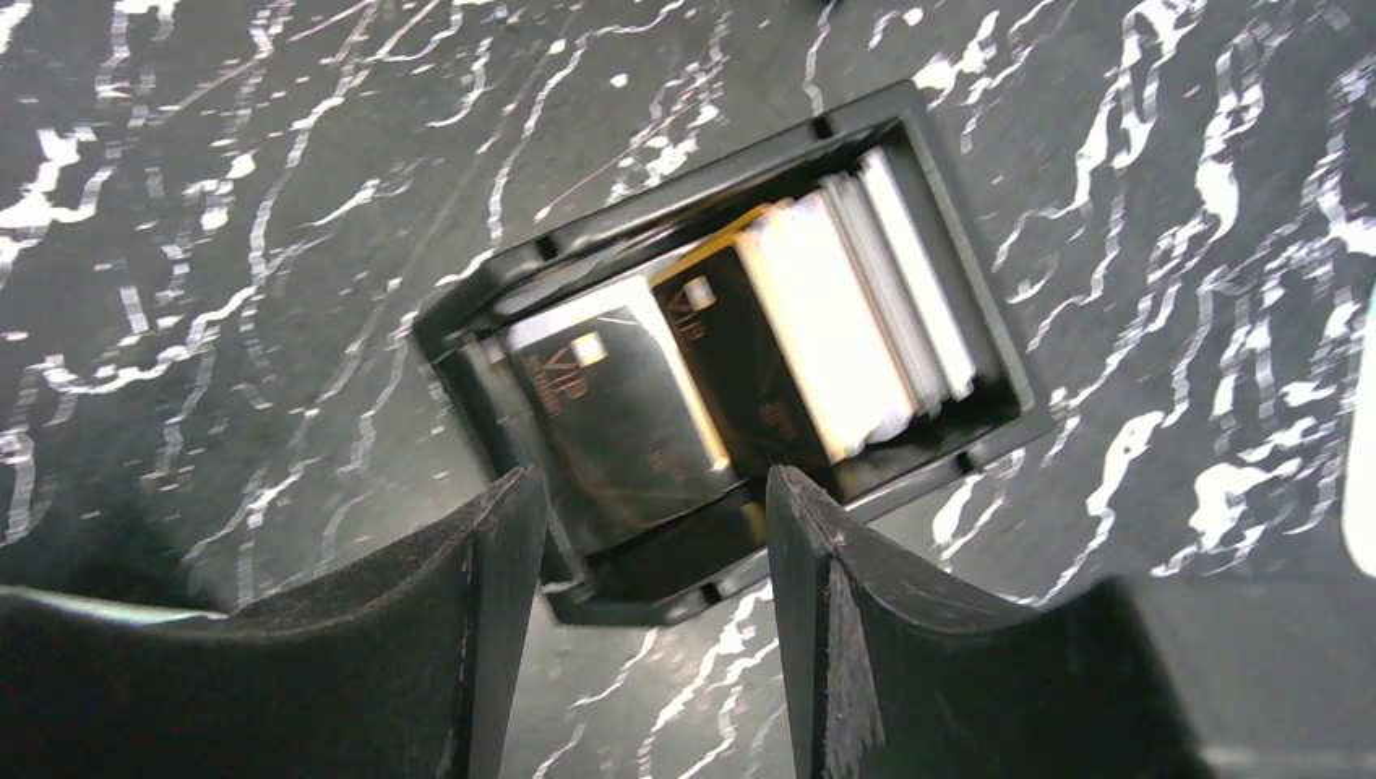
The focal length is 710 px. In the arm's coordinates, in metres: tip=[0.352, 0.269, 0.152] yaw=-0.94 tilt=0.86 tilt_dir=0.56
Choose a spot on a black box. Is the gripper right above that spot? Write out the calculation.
Black box: pixel (638, 583)
Spot straight below the gripper: (635, 437)
Offset right in the picture ≈ -0.001 m
Offset up in the picture ≈ -0.045 m
Picture right, in the arm's axes = (cos(yaw), sin(yaw)) = (cos(-0.94), sin(-0.94)) = (0.590, -0.808)
Picture up, in the arm's axes = (-sin(yaw), cos(yaw)) = (0.808, 0.590)
Move = offset right · picture right + offset up · picture up = -0.001 · (0.590, -0.808) + (-0.045) · (0.808, 0.590) = (-0.037, -0.026) m
Goal = tip + move = (0.352, 0.269) + (-0.037, -0.026) = (0.315, 0.243) m
Length of the move = √((-0.037)² + (-0.026)²) = 0.045 m
Lined up (within 0.02 m)? 0.045 ≥ 0.02, so no
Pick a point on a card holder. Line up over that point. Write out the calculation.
Card holder: pixel (547, 340)
Spot straight below the gripper: (635, 437)
Offset right in the picture ≈ -0.034 m
Offset up in the picture ≈ 0.038 m
Picture right, in the arm's axes = (cos(yaw), sin(yaw)) = (cos(-0.94), sin(-0.94)) = (0.590, -0.808)
Picture up, in the arm's axes = (-sin(yaw), cos(yaw)) = (0.808, 0.590)
Move = offset right · picture right + offset up · picture up = -0.034 · (0.590, -0.808) + 0.038 · (0.808, 0.590) = (0.011, 0.050) m
Goal = tip + move = (0.352, 0.269) + (0.011, 0.050) = (0.363, 0.319) m
Length of the move = √(0.011² + 0.050²) = 0.051 m
Lined up before moving (within 0.02 m)? 0.051 ≥ 0.02, so no
